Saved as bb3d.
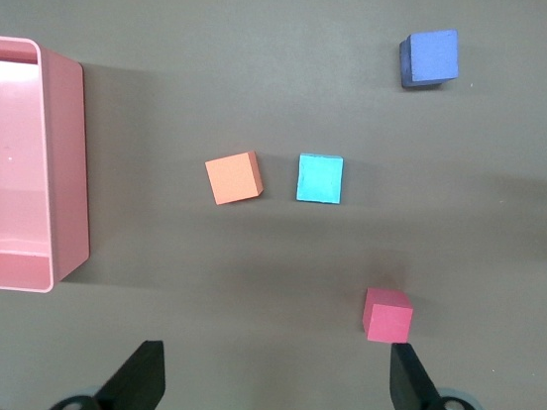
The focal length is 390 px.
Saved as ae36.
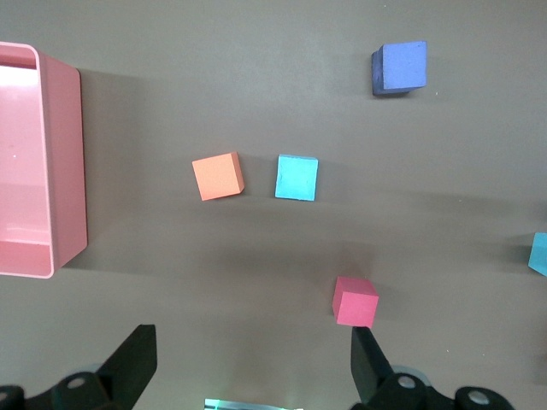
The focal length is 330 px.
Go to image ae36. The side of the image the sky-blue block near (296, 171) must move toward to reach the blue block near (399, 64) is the right.
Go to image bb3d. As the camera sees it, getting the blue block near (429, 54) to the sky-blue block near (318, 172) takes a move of 5.5 inches left, 5.8 inches down and 1.1 inches forward.
